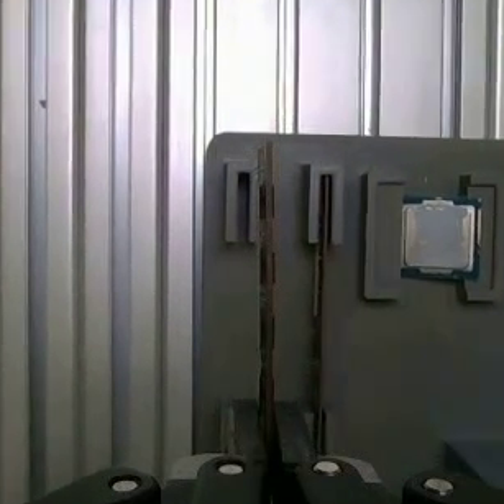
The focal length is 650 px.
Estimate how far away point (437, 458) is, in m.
0.304
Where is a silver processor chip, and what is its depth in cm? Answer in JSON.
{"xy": [440, 229], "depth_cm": 29.3}
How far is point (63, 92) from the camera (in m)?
0.304
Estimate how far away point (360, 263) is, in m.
0.300
